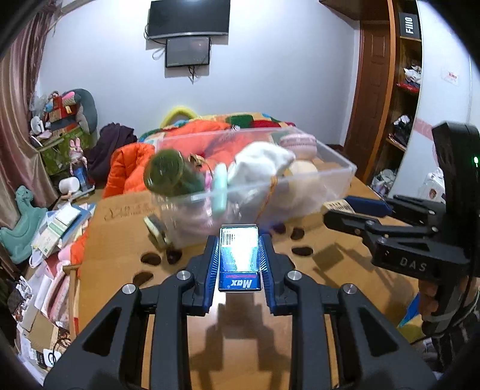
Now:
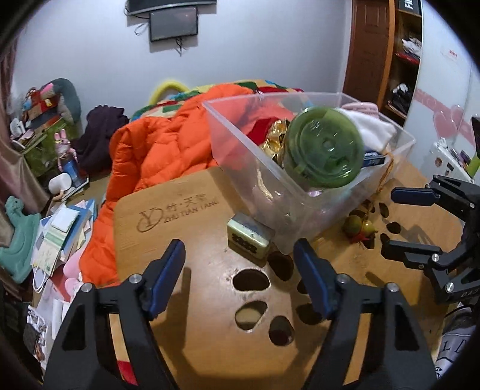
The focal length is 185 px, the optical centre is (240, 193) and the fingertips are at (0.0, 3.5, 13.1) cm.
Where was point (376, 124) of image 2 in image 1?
[276, 153]
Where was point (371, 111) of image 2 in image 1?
[301, 142]
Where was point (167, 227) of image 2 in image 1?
[120, 220]
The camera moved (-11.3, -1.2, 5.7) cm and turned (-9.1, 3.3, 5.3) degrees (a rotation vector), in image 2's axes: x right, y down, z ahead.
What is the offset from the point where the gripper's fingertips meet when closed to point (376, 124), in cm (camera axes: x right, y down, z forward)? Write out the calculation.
In image 1: (276, 153)
Lens distortion: too large to triangulate
Estimated depth ≈ 13.6 cm
Right of the camera ≈ 13.6 cm
Down from the camera ≈ -6.8 cm
From the fingertips = (right, down, depth) - fingertips = (13.6, -6.8, 13.6) - (0.0, 3.5, 13.1) = (13.6, -10.3, 0.5) cm
Would closing now pinch that exact spot? no
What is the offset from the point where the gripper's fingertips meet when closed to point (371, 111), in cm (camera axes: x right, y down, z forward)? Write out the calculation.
In image 1: (301, 142)
Lens distortion: too large to triangulate
Estimated depth ≈ 18.5 cm
Right of the camera ≈ 17.8 cm
Down from the camera ≈ -11.1 cm
From the fingertips = (right, down, depth) - fingertips = (17.8, -11.1, 18.5) - (0.0, 3.5, 13.1) = (17.8, -14.6, 5.4) cm
Would closing now pinch that exact spot? no
